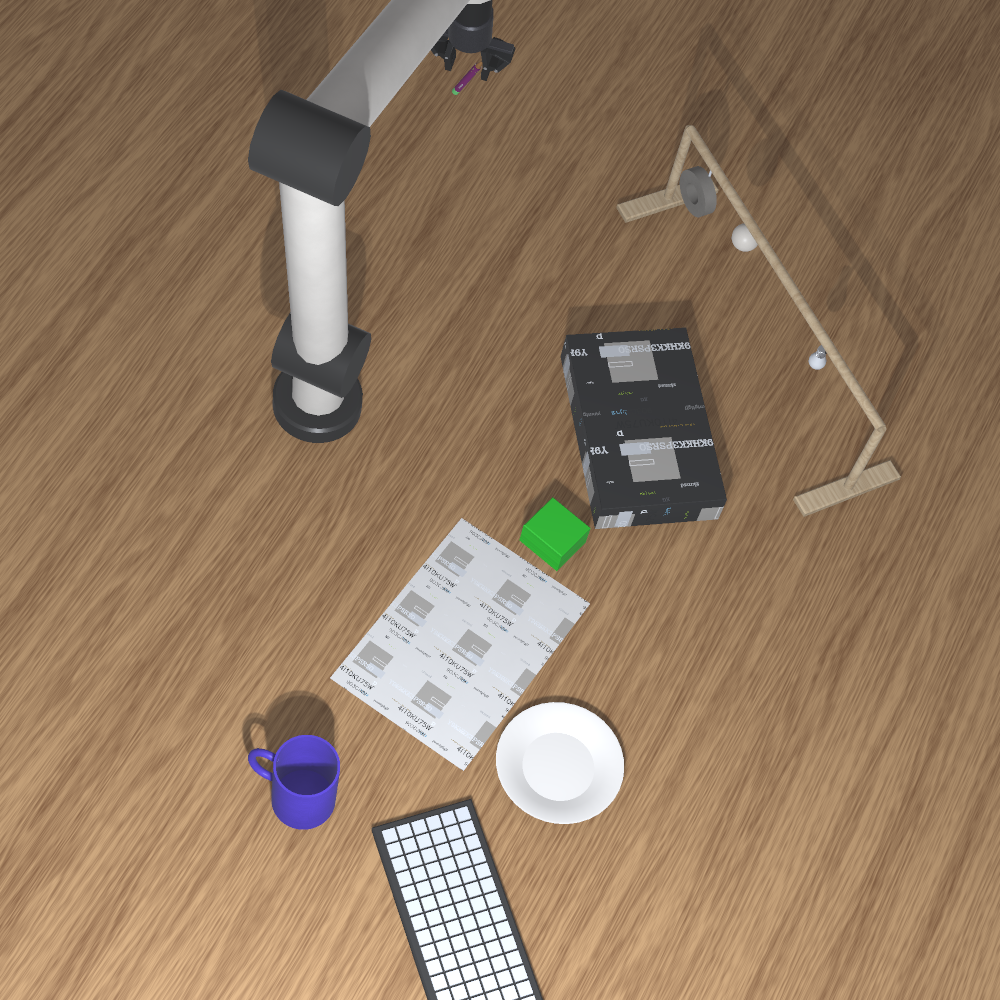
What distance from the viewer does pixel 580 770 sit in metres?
2.489

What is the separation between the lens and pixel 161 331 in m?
2.737

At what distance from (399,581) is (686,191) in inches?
28.83

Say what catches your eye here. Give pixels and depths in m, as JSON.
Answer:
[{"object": "ball", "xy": [743, 238], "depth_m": 2.751}, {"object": "plate", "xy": [560, 763], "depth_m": 2.491}]

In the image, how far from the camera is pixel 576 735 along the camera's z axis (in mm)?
2511

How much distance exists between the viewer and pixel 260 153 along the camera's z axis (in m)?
2.085

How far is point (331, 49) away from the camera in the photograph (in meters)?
3.024

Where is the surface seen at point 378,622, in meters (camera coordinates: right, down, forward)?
(-0.159, 0.160, 2.560)

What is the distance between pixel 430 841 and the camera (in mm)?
2406

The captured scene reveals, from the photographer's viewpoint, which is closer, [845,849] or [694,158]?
[845,849]

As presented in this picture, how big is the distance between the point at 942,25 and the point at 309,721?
160.5 cm

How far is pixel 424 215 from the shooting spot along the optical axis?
2.891 m

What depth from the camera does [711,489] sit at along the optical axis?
265.4 cm

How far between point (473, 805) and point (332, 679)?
24.7 cm

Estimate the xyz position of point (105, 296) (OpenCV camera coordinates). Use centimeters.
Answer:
(-55.4, -28.6, 275.4)

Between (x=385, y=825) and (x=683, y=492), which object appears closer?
(x=385, y=825)

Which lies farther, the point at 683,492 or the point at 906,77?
the point at 906,77

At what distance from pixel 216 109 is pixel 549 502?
82.8 centimetres
